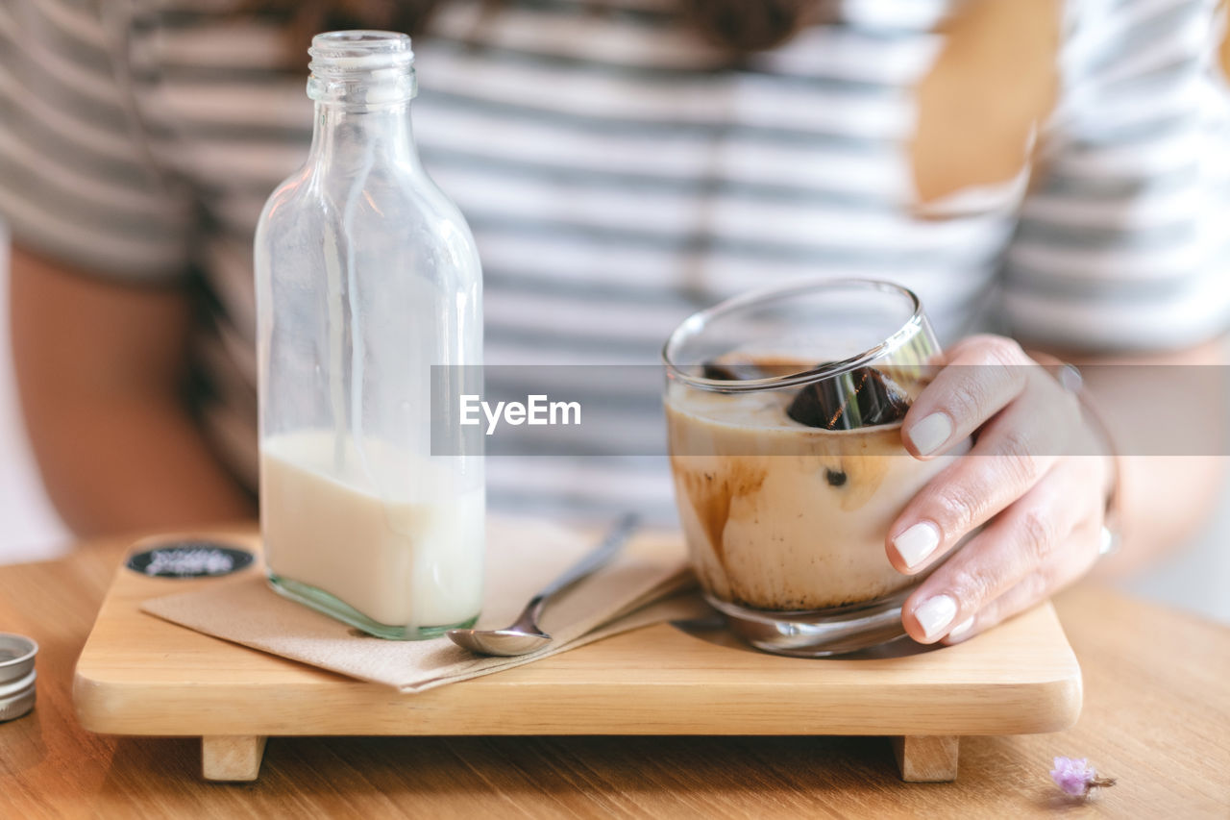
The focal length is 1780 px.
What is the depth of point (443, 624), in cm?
50.9
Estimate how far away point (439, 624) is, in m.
0.508
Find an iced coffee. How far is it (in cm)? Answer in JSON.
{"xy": [799, 463], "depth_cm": 49.0}
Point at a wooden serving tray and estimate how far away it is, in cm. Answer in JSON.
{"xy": [575, 687], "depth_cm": 48.6}
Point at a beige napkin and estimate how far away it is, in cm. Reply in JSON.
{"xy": [505, 593], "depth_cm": 54.8}
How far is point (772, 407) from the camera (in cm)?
49.7
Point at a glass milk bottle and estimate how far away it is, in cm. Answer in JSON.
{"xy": [364, 360], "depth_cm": 49.4}
